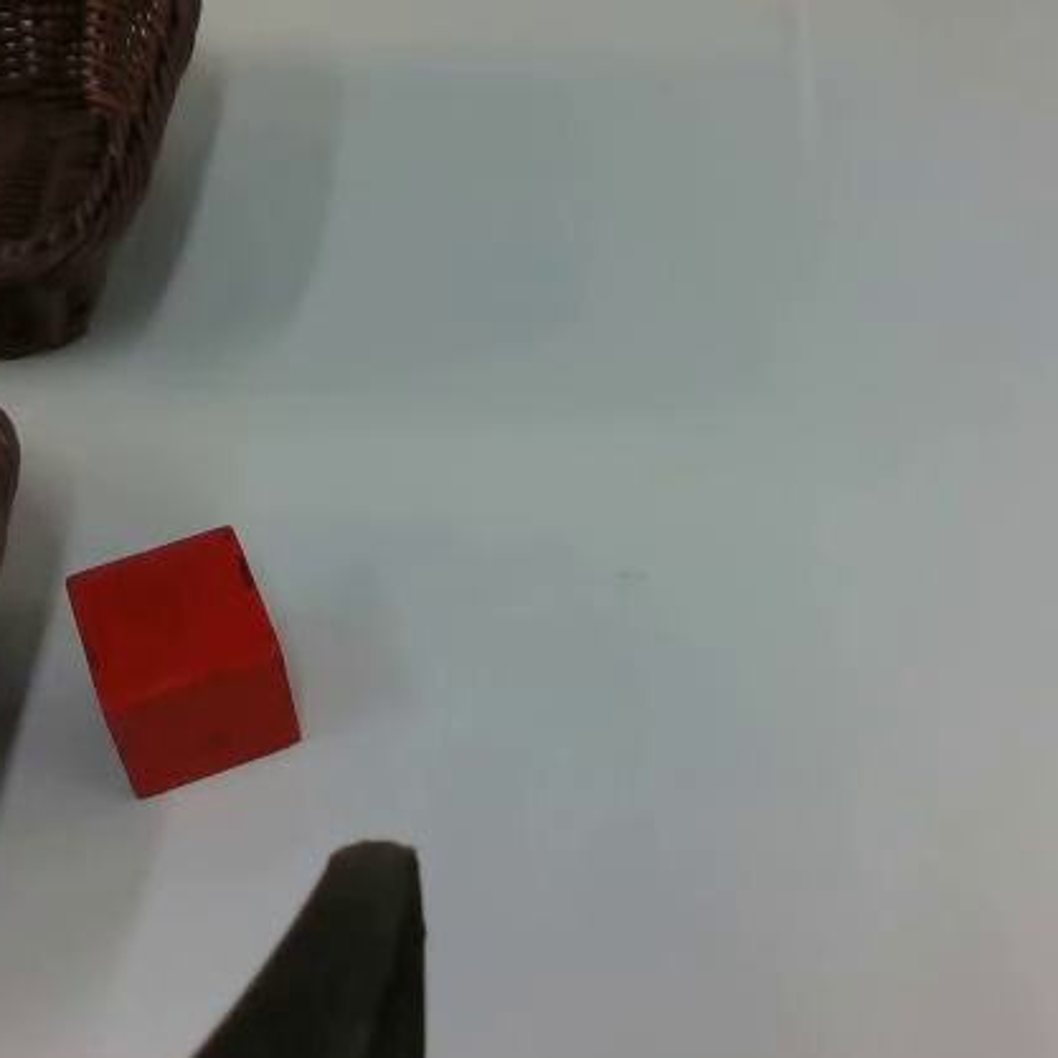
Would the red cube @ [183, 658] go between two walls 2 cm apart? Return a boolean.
False
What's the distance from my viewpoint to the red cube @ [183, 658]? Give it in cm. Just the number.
41
